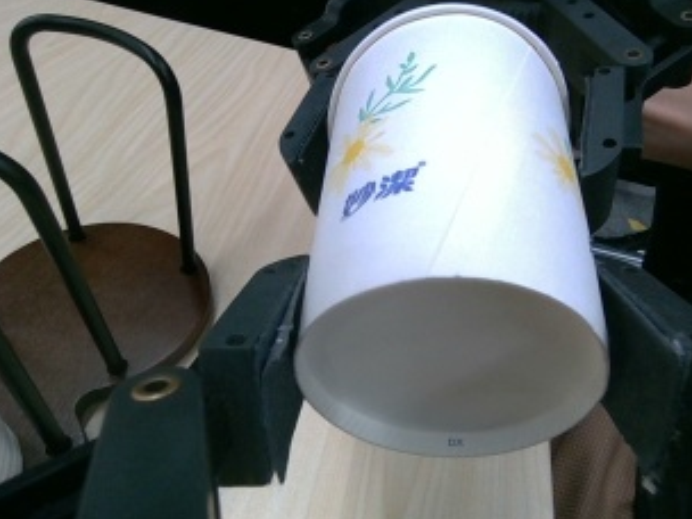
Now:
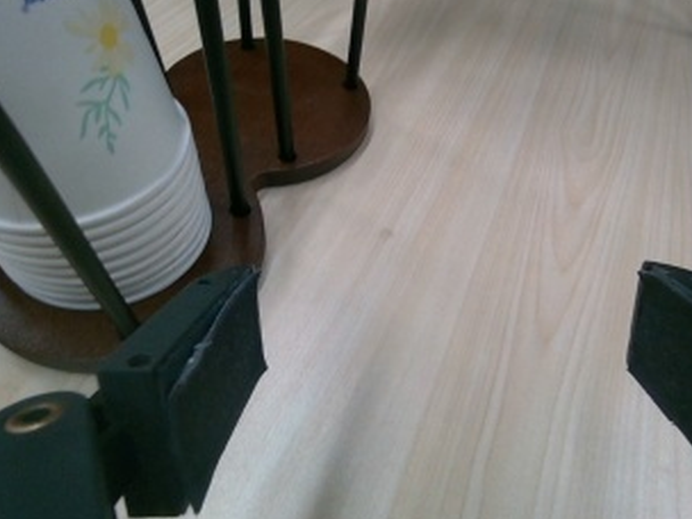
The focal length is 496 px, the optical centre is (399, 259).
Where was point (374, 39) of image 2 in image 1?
[219, 204]
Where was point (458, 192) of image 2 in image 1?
hidden
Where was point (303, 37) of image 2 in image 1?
[142, 213]
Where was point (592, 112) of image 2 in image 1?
hidden
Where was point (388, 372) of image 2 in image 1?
out of view
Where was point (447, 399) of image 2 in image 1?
out of view
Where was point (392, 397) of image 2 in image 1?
out of view
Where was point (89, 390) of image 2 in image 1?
out of view
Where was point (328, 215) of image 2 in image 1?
hidden
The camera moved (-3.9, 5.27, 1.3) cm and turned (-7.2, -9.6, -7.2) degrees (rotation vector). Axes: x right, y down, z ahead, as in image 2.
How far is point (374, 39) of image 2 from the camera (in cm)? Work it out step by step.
Same point in image 1: (219, 204)
Lens distortion: small
With the camera's turn undone = (219, 204) rotated by (7.2, 9.6, 7.2) degrees = (317, 127)
Parallax in y = 127 - 39 = 88 px
Pixels from centre = 127 - 259 = -132 px
Depth = (focal length × move down - pixels from centre × move ahead) / parallax = (496 × 5.27 - (-132) × 1.3) / 88 = (2613.92 - (-171.6)) / 88 = 2785.52 / 88 = 31.7 cm
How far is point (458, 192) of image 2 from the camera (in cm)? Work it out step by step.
Same point in image 1: hidden, so can't triangulate
Depth by eye ≈ 24.5 cm
